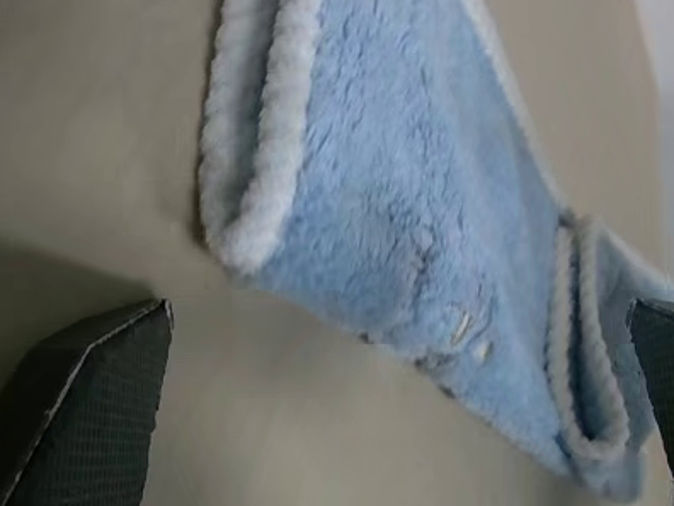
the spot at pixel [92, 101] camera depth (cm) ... 9
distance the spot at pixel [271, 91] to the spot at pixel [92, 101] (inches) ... 1
